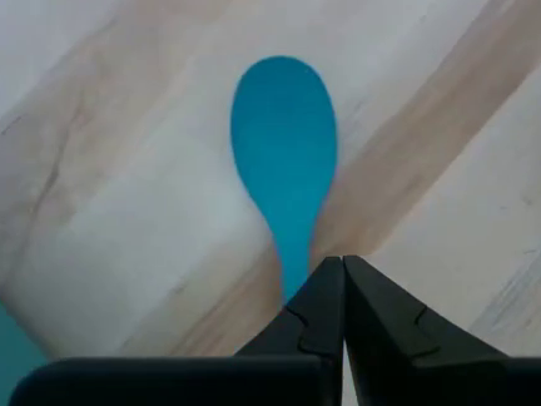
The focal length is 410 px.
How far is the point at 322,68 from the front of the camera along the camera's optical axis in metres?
0.146

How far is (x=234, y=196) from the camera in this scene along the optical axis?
0.146 m

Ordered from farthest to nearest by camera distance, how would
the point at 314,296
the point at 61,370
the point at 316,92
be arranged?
the point at 316,92 → the point at 314,296 → the point at 61,370

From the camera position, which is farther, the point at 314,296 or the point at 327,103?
the point at 327,103

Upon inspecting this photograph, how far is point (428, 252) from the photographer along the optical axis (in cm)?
13.9

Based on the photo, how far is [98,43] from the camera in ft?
0.501

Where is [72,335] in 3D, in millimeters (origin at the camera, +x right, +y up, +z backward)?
(-68, -46, -147)

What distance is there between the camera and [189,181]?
0.483 feet

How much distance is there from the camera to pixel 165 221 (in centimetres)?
14.7

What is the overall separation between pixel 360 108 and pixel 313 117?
2.1 cm

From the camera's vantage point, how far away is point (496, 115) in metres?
0.141

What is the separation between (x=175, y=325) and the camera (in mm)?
144

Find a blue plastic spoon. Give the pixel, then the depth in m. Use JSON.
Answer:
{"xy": [284, 139], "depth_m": 0.137}

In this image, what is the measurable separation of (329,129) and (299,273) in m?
0.050

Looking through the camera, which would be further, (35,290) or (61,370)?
(35,290)

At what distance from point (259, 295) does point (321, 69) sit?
8.4 centimetres

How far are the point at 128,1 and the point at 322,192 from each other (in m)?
0.100

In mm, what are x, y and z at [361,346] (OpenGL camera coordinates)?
(19, -29, -81)
